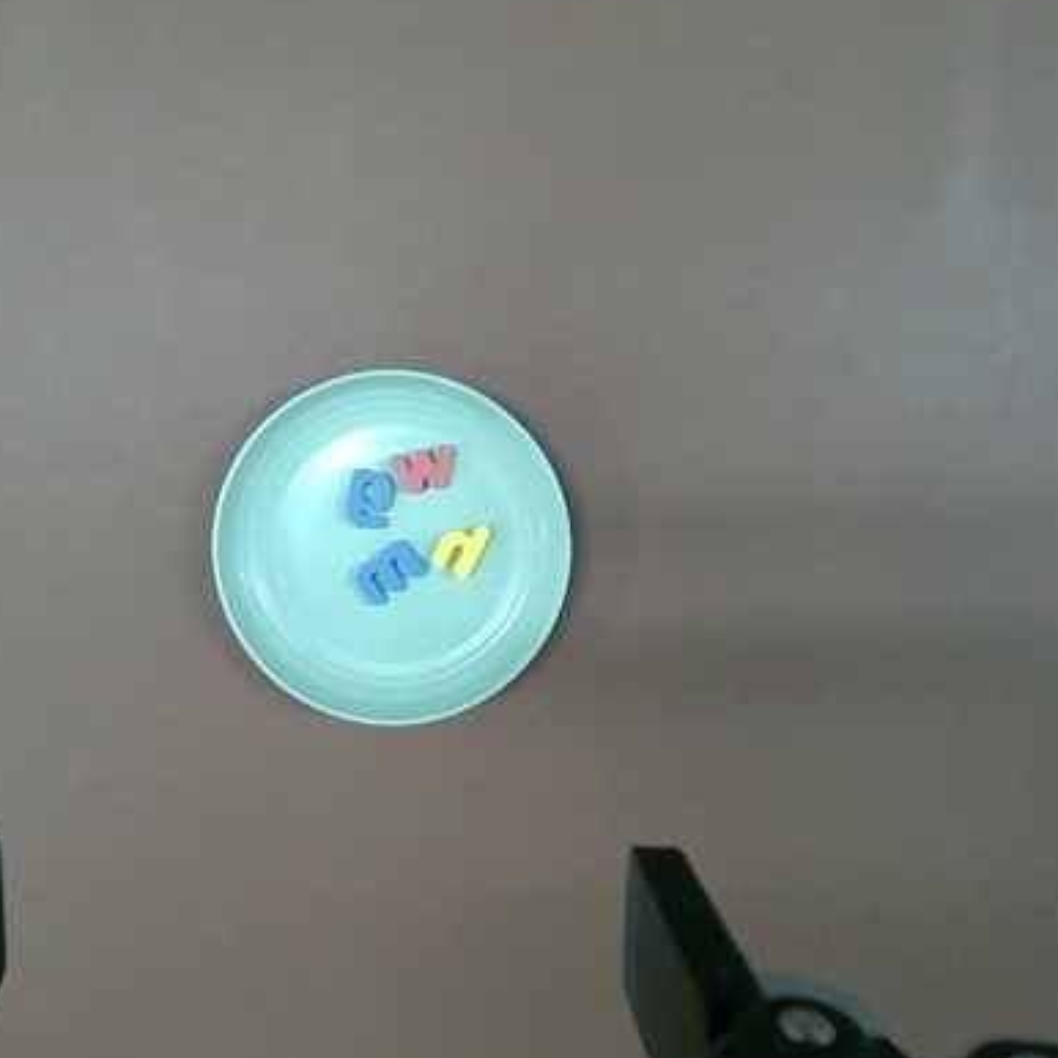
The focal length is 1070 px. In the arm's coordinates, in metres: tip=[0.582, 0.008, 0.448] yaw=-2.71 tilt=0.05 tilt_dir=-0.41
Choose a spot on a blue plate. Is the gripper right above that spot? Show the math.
Blue plate: pixel (390, 533)
Spot straight below the gripper: (395, 567)
Offset right in the picture ≈ -0.003 m
Offset up in the picture ≈ 0.020 m
Picture right, in the arm's axes = (cos(yaw), sin(yaw)) = (cos(-2.71), sin(-2.71)) = (-0.908, -0.418)
Picture up, in the arm's axes = (-sin(yaw), cos(yaw)) = (0.418, -0.908)
Move = offset right · picture right + offset up · picture up = -0.003 · (-0.908, -0.418) + 0.020 · (0.418, -0.908) = (0.011, -0.017) m
New position = tip + move = (0.582, 0.008) + (0.011, -0.017) = (0.593, -0.009) m
Length of the move = √(0.011² + (-0.017)²) = 0.02025 m
Lined up (within 0.02 m)? 0.02025 ≥ 0.02, so no
